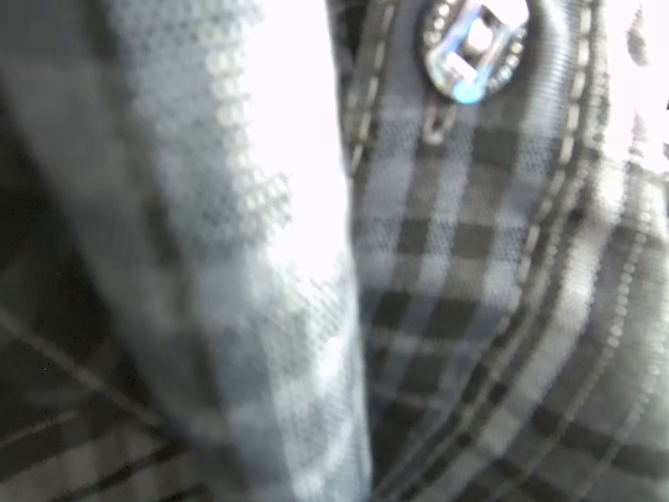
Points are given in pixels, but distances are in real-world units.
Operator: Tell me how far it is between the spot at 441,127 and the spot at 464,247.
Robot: 1.3 cm
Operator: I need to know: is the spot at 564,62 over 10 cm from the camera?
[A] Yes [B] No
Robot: [B] No
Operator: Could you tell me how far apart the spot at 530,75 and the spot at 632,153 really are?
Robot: 1.5 cm
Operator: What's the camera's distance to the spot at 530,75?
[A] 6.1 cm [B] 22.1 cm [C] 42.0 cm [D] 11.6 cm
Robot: [A] 6.1 cm
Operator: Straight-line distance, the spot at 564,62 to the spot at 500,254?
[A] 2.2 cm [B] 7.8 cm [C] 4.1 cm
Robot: [A] 2.2 cm
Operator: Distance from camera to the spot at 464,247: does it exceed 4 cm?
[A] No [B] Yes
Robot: [B] Yes
